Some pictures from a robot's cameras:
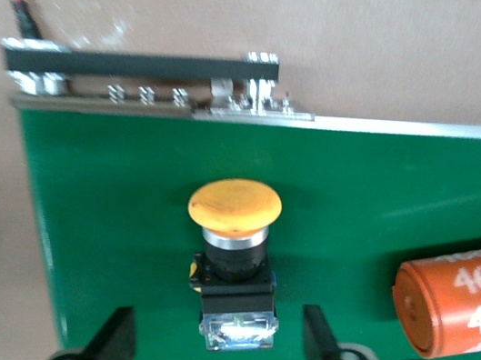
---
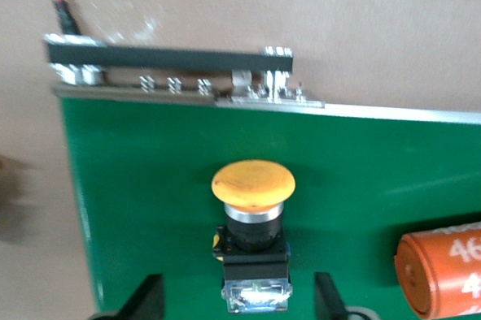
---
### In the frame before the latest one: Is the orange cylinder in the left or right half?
Right

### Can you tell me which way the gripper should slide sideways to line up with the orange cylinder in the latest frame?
Right

